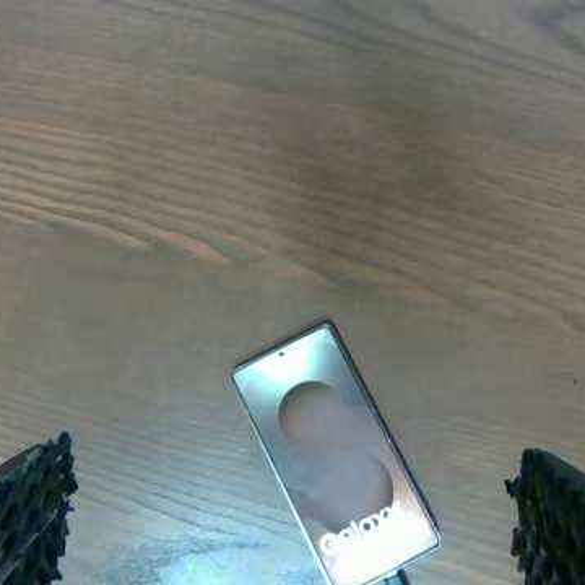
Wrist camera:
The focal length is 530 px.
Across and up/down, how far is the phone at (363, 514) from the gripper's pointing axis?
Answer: right by 4 centimetres, down by 21 centimetres
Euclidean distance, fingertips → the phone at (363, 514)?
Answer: 28 centimetres
